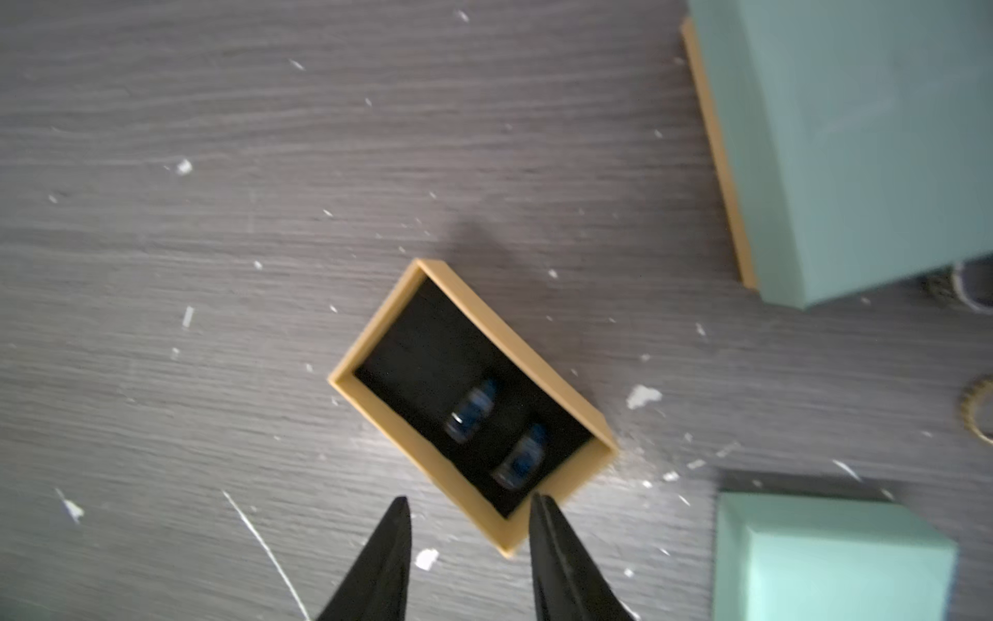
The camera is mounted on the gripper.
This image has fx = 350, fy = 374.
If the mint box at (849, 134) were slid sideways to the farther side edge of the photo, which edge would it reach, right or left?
left
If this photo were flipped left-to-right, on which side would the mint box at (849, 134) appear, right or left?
left
